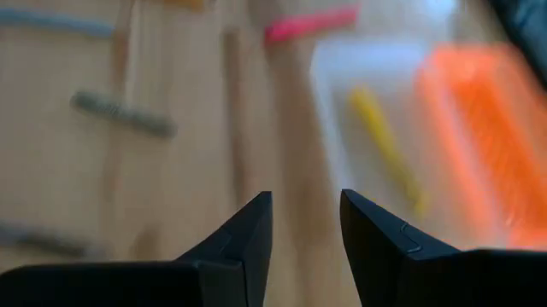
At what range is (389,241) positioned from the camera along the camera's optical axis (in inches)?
2.53

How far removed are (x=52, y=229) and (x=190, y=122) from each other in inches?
4.97

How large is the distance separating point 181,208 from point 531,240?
32.8 cm

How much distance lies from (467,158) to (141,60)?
34.2 cm

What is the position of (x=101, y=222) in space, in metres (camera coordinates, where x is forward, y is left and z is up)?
(0.201, 0.128, -0.050)

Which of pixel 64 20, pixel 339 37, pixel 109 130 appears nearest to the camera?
pixel 109 130

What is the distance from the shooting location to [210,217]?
8.57 inches

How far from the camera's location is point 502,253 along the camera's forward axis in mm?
36

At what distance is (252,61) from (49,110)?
181 mm

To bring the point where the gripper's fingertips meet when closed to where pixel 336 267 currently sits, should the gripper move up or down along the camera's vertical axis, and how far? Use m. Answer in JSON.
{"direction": "down", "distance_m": 0.072}

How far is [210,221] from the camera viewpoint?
21.7cm

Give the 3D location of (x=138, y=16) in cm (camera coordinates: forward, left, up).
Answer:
(27.8, 13.9, 13.9)

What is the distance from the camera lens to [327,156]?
26.0 cm

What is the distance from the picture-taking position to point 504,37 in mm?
389

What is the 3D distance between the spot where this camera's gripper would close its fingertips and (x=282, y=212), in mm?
125

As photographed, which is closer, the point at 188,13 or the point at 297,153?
the point at 297,153

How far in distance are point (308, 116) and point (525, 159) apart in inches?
9.90

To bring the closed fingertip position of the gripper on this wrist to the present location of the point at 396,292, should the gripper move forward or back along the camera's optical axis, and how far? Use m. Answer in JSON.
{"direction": "back", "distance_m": 0.046}

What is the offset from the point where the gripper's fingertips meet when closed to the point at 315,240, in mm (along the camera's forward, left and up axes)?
(118, -21, -52)

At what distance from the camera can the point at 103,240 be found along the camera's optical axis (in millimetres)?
197

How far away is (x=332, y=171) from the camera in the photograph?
0.836 ft

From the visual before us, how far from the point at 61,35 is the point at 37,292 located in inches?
11.82

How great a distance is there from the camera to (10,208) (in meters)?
0.19

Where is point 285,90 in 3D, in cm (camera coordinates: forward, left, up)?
(28.0, -0.8, 6.4)

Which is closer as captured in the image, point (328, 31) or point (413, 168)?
point (413, 168)

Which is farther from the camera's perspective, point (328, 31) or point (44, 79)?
point (328, 31)

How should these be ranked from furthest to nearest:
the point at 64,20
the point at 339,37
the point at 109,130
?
the point at 339,37
the point at 64,20
the point at 109,130
